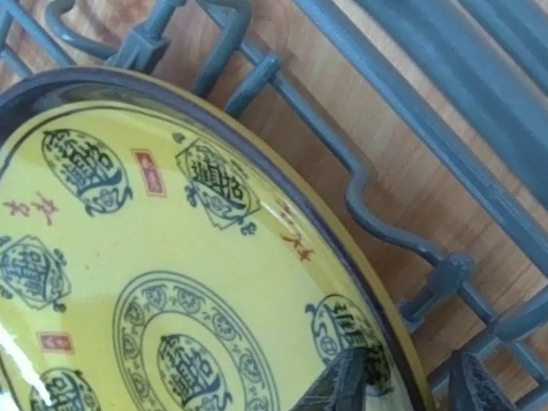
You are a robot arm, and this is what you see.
What distance is the yellow patterned plate @ x=166, y=341 from the camera at (centimeters)? Roughly is fine.

Around 19 cm.

What distance is the point at x=470, y=397 from the camera at (centimeters)? Roughly is fine.

Around 11 cm.

What distance is the point at x=28, y=364 from the camera at (centimeters)? Roughly is fine.

Around 22 cm.

What distance is the point at x=242, y=189 from the camera at (centimeters)? Roughly is fine.

Around 15 cm.

What distance is the point at x=530, y=130 from the camera at (centimeters)? Roughly is fine.

Around 6 cm.

What distance is the point at x=326, y=93 from the camera at (centimeters)? Roughly is fine.

Around 17 cm.

Let me know whether the point at x=360, y=309 is farther from the camera than 20 cm. (yes/no)

no

